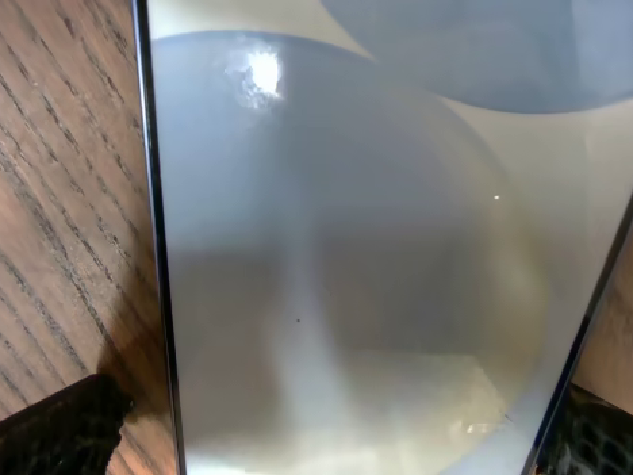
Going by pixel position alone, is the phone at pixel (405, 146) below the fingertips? no
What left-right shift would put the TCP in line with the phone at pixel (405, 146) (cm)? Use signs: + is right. +1.3
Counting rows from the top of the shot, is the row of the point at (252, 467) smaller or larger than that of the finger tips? larger
